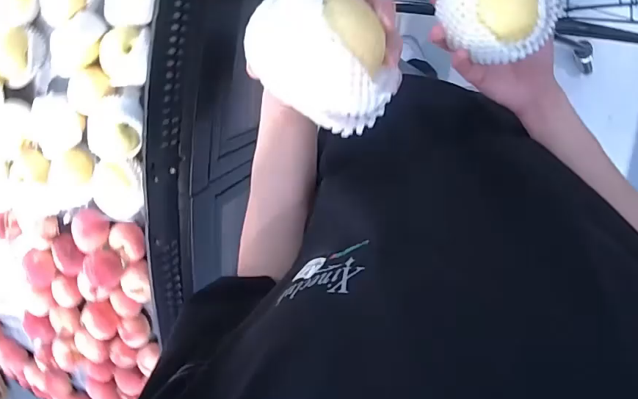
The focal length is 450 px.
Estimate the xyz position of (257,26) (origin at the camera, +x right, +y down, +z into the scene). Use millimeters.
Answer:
(-44, -113, 285)

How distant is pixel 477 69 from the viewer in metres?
0.42

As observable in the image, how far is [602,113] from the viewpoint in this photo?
4.450 feet

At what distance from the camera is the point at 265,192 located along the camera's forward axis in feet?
1.44

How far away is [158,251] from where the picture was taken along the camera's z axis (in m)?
0.79

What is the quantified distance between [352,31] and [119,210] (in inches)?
24.41

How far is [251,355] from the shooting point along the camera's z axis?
0.843 ft

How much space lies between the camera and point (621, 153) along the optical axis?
4.643 feet

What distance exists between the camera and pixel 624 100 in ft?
4.36

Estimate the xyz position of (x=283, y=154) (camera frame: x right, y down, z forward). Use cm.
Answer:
(-3.3, -4.1, 42.3)

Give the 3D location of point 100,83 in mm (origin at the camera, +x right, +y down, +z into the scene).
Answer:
(-369, -179, 667)

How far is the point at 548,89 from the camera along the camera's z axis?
0.41 metres

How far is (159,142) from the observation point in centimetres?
73.3
